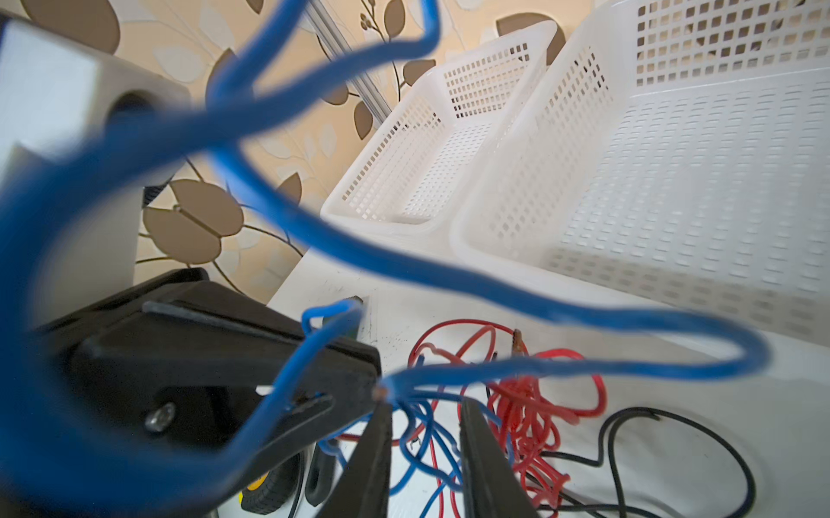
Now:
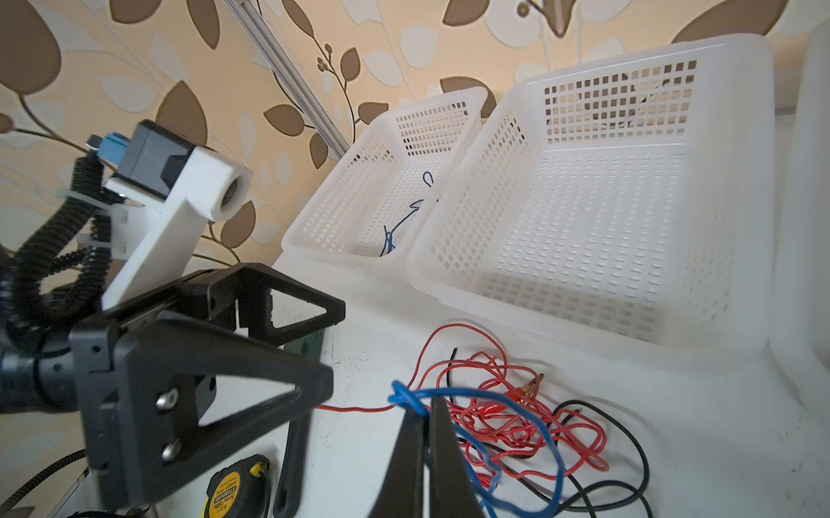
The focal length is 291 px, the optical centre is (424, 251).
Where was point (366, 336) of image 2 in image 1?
[405, 315]
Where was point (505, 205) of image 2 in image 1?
[576, 165]
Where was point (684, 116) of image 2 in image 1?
out of view
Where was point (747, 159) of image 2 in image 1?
out of view
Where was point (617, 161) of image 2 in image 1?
[743, 100]
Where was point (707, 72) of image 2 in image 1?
out of view
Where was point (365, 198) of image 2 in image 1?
[408, 166]
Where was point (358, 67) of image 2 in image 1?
[403, 19]
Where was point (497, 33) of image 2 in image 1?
out of view
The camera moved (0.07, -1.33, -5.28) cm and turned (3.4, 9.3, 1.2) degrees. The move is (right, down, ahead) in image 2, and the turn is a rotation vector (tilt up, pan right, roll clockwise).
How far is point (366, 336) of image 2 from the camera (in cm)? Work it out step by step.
Same point in image 1: (405, 315)
Lens distortion: small
With the camera's turn undone = (405, 315) rotated by (-3.4, -9.3, -1.2) degrees = (358, 336)
Disparity in x = 358 − 366 = -8 px, too small to triangulate
Estimated depth ≈ 41.7 cm
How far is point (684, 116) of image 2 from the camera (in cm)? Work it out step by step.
Same point in image 1: out of view, so can't triangulate
Estimated depth ≈ 34.5 cm
